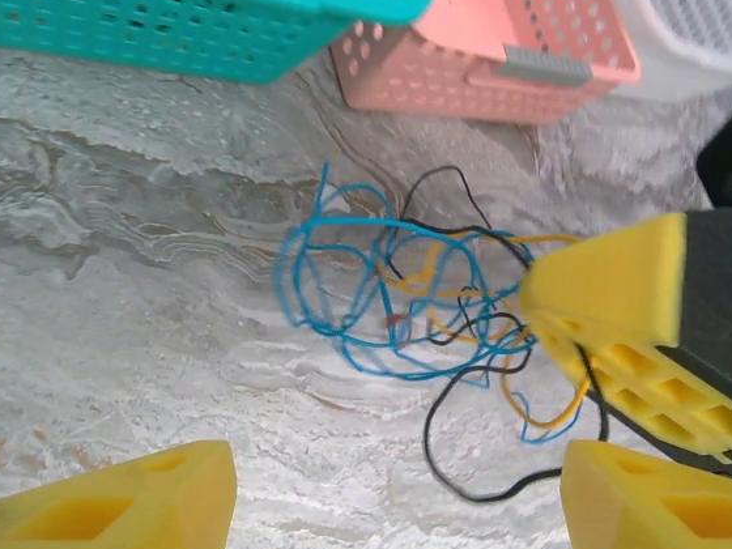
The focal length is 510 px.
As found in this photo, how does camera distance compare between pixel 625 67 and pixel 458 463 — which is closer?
pixel 458 463

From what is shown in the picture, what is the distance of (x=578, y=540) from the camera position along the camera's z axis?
0.09 m

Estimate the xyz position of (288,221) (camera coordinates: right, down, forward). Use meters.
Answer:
(-0.041, -0.028, 0.276)

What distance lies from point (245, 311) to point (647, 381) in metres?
0.18

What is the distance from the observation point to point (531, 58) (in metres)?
0.29

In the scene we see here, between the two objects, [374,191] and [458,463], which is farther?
[374,191]

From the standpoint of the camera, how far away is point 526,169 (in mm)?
389

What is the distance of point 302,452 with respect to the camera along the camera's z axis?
0.792 feet

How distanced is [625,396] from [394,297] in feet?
0.55

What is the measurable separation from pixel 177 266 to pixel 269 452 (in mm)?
96

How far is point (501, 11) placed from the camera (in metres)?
0.43

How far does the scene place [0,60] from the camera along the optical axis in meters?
0.23

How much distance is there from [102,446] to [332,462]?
0.10 metres

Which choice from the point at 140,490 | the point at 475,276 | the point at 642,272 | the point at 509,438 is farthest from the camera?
the point at 475,276

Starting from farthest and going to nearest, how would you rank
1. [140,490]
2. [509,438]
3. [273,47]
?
[509,438]
[273,47]
[140,490]

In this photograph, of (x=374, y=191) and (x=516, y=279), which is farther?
(x=516, y=279)

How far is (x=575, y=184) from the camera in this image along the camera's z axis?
0.41 meters

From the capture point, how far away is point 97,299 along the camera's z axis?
220 mm

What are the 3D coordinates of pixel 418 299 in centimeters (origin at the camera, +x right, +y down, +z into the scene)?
(3.1, 1.5, 30.1)

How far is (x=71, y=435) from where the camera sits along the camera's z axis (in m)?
0.20

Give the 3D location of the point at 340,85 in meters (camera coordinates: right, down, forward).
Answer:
(-0.016, -0.118, 0.322)

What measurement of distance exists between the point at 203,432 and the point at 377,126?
0.21 meters

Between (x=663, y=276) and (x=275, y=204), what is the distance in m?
0.20
